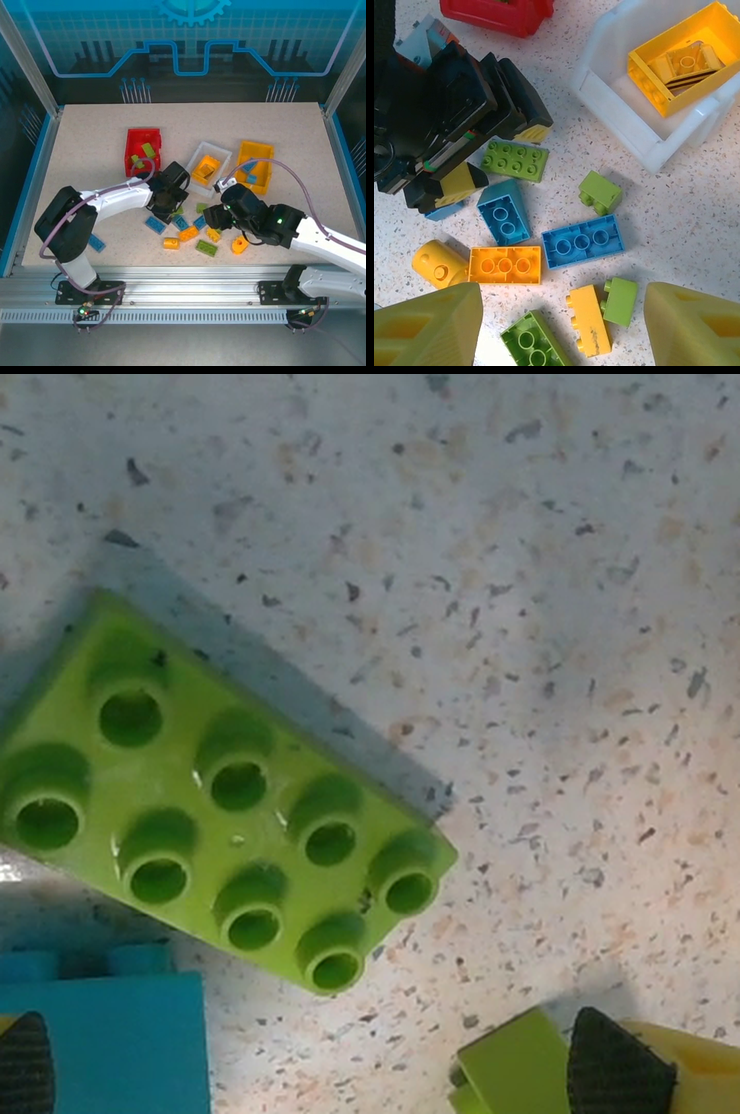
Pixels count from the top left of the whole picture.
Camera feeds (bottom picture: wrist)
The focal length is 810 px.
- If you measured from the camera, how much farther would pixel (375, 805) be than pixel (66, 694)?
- 23 millimetres
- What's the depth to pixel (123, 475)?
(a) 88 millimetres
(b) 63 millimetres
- (a)
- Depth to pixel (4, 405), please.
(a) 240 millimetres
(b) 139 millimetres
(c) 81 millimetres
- (c)
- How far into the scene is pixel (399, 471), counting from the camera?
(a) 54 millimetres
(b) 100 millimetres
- (b)
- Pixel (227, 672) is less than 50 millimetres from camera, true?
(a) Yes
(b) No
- (b)
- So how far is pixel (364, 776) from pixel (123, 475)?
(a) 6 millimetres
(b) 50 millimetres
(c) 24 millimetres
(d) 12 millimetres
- (b)
